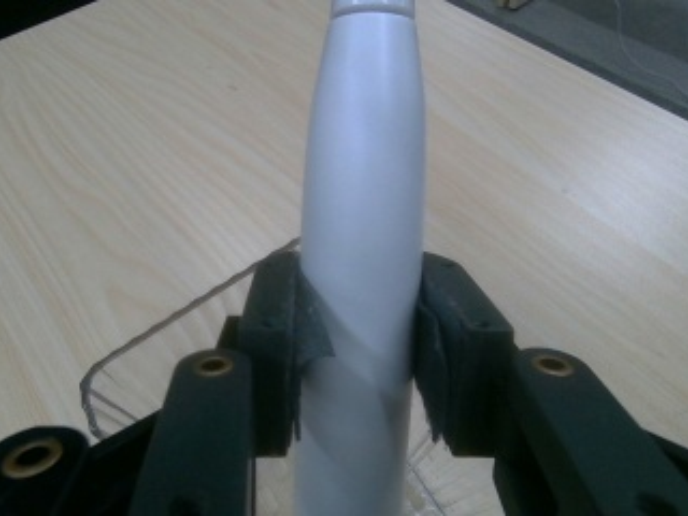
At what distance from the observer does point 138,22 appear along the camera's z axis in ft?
1.26

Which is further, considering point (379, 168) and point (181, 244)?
point (181, 244)

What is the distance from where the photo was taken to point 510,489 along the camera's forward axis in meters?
0.07

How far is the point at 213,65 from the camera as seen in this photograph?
35.3 centimetres

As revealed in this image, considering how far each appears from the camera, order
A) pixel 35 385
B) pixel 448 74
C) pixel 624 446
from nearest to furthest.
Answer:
1. pixel 624 446
2. pixel 35 385
3. pixel 448 74

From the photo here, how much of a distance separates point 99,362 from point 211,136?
16.4cm

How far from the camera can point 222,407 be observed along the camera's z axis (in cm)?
6.0

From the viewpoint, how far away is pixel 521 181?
29.7 centimetres

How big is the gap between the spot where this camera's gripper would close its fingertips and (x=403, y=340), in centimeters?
2.6

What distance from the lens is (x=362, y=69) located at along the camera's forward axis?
0.09 meters

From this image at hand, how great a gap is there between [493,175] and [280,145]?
5.42 inches

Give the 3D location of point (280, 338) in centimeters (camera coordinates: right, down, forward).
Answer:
(-1.0, 1.2, 7.2)

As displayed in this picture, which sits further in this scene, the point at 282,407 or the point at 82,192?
the point at 82,192

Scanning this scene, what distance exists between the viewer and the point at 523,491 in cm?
6.9

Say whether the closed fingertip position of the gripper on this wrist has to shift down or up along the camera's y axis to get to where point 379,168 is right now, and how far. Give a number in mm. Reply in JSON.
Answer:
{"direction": "up", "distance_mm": 23}

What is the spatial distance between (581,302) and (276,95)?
0.781 feet

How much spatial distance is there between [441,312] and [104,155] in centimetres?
28.8

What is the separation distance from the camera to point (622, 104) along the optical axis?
341 mm

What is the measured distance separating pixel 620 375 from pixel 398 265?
0.19 meters

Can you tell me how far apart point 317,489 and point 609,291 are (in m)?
0.22

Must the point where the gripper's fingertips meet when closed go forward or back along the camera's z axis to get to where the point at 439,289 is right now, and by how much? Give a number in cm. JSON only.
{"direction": "back", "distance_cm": 2.5}

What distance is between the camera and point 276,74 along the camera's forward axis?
0.35 metres

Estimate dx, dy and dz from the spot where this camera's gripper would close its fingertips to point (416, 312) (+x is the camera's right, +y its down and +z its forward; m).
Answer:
(0.013, 0.004, -0.020)

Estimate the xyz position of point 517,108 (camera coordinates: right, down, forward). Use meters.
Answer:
(0.120, -0.104, 0.335)

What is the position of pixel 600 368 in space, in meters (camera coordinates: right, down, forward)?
(0.123, 0.053, 0.232)

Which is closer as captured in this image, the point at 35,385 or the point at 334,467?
the point at 334,467

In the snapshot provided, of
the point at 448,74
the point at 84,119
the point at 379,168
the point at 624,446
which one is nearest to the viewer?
the point at 624,446
